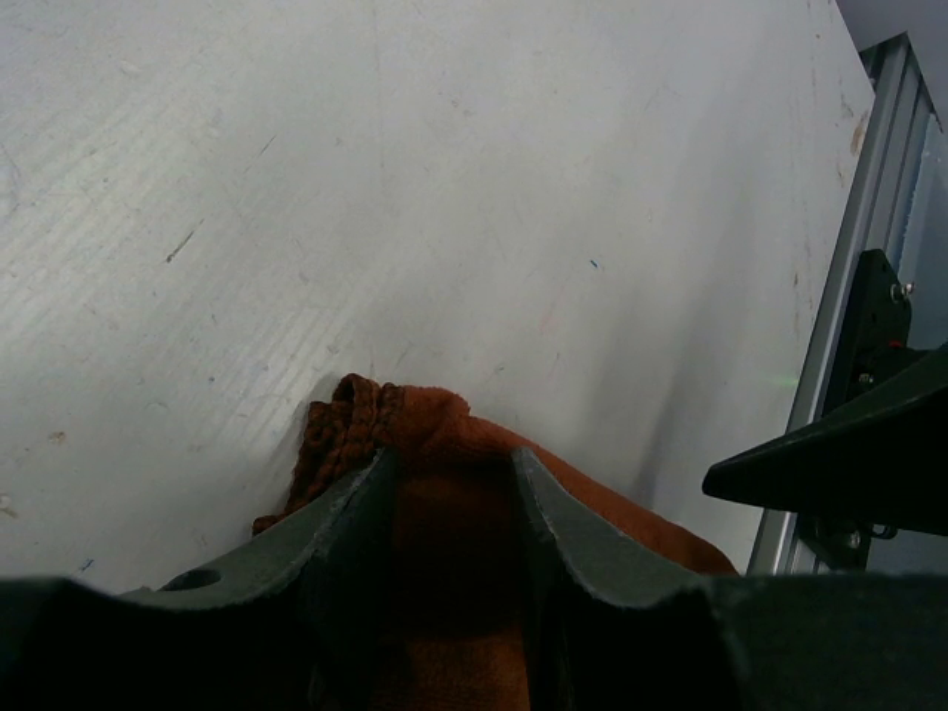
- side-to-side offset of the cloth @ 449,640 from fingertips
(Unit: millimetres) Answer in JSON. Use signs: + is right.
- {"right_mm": -2}
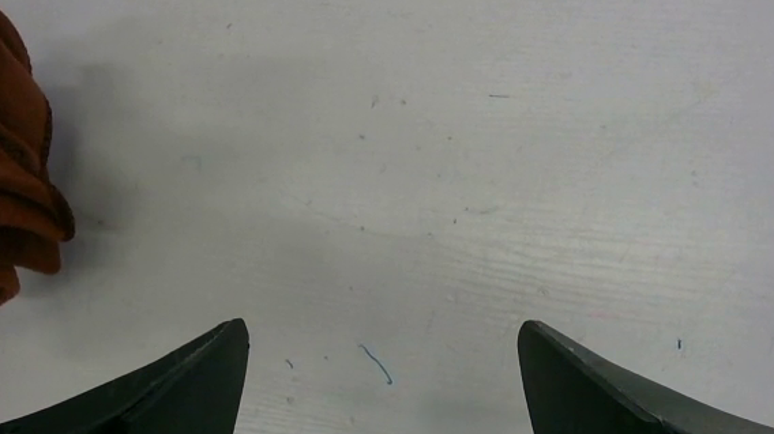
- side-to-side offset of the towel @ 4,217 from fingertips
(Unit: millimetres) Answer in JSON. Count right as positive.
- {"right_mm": -164}
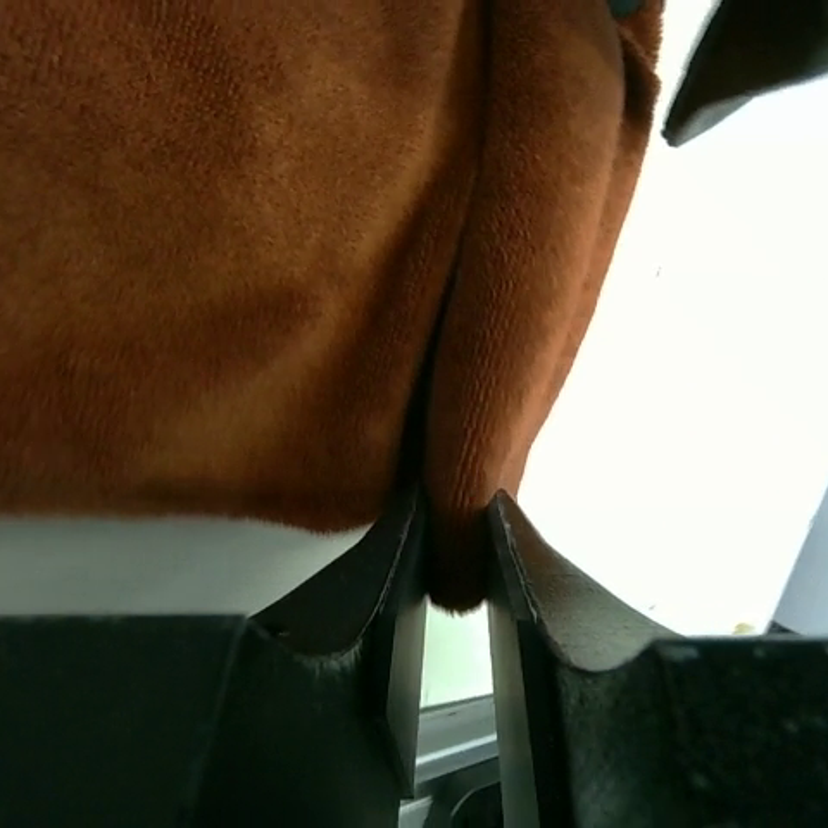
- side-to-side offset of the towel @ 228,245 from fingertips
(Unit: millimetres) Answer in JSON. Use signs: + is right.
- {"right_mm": -45}
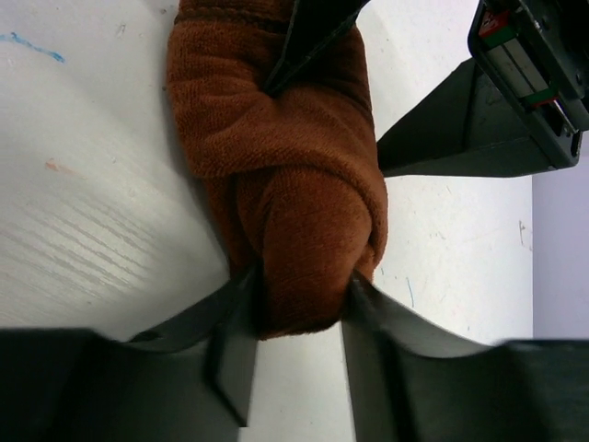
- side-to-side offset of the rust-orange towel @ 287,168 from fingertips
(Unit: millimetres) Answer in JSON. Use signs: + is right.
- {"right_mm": -3}
